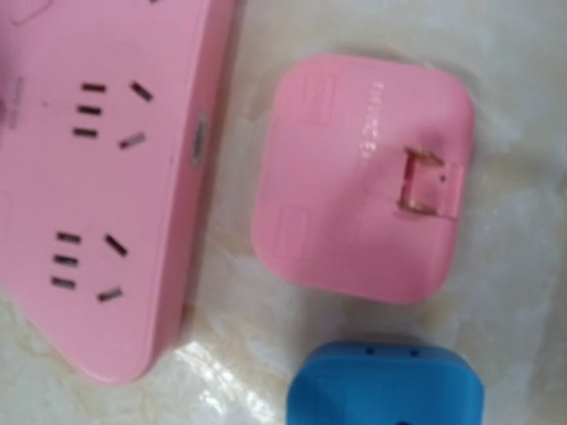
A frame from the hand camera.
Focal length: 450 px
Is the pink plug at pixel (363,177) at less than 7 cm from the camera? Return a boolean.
false
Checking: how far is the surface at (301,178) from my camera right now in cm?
approx. 12.2 cm
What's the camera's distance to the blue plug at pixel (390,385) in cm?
approx. 11.5 cm
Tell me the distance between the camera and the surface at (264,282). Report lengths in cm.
approx. 14.1 cm
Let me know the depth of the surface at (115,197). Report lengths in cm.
approx. 11.7 cm
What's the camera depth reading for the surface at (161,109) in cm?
approx. 11.6 cm
